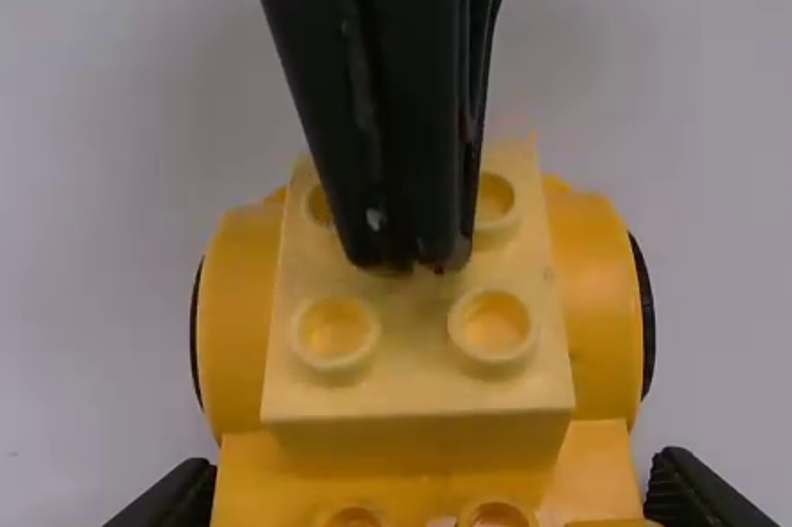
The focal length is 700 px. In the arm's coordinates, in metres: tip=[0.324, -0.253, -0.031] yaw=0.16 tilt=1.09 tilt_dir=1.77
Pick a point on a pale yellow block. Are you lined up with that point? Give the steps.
Pale yellow block: at (416, 366)
Spot straight below the gripper: (434, 496)
Gap right in the picture ~ 0.001 m
Gap up in the picture ~ 0.003 m
Picture right, in the arm's axes = (cos(yaw), sin(yaw)) = (cos(0.16), sin(0.16)) = (0.987, 0.159)
Picture up, in the arm's axes = (-sin(yaw), cos(yaw)) = (-0.159, 0.987)
Move = gap right * picture right + gap up * picture up = 0.001 * (0.987, 0.159) + 0.003 * (-0.159, 0.987) = (0.001, 0.003) m
New position = tip + move = (0.324, -0.253) + (0.001, 0.003) = (0.325, -0.250) m
Length of the move = sqrt(0.001**2 + 0.003**2) = 0.003 m
Lined up (within 0.02 m)? 0.003 < 0.02, so yes
